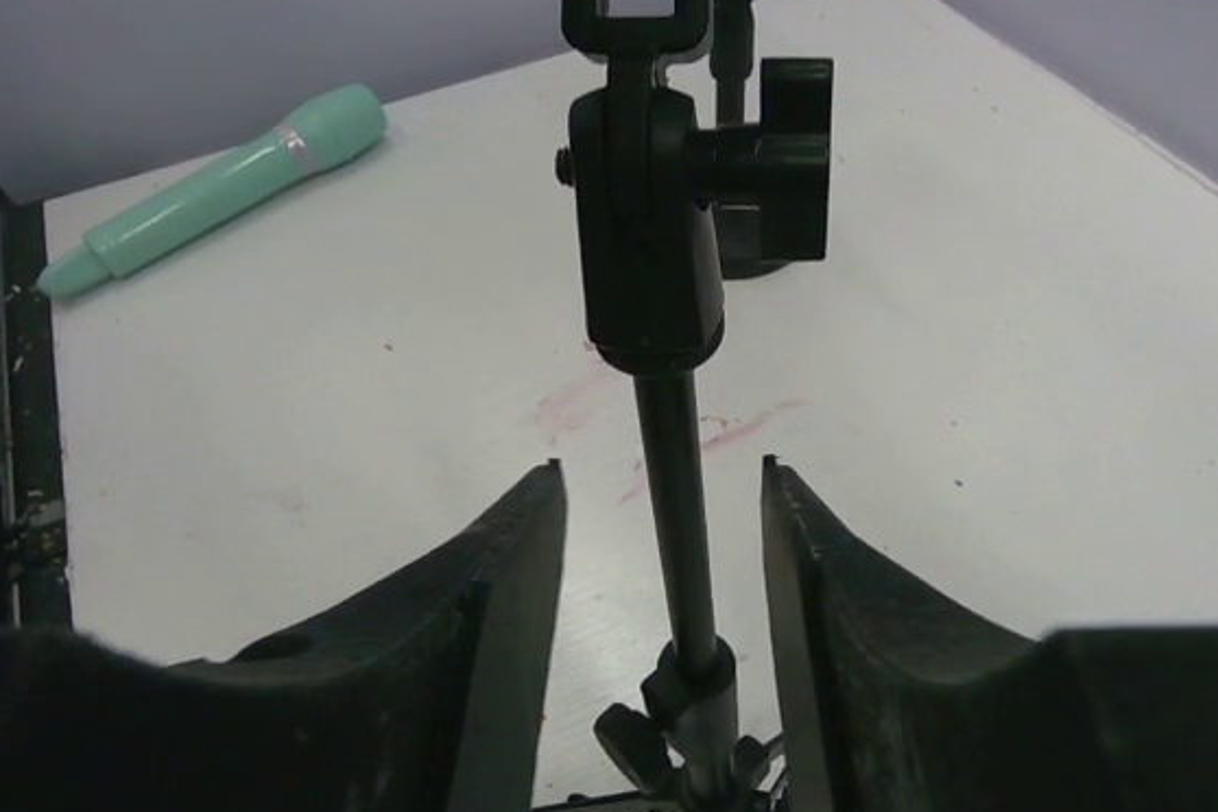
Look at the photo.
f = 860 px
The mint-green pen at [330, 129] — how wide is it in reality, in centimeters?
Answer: 3.5
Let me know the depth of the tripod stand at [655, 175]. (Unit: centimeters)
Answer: 12.0
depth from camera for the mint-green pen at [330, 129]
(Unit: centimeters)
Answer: 57.5
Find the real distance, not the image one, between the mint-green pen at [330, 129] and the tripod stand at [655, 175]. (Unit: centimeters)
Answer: 53.3
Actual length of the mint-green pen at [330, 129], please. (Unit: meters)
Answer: 0.234
